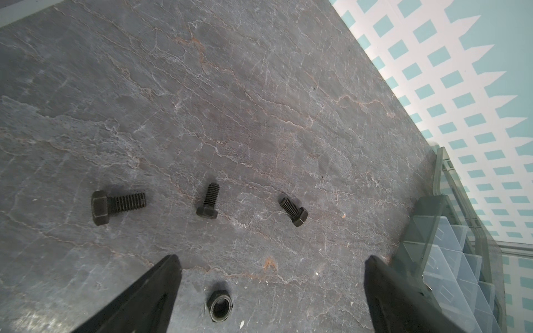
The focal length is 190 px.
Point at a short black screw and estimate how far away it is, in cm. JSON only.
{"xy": [206, 211], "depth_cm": 17.6}
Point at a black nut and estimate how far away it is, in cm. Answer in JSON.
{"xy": [219, 303], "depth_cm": 18.0}
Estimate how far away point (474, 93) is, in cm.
40.8
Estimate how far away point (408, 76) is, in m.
0.445
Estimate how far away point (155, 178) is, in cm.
17.6
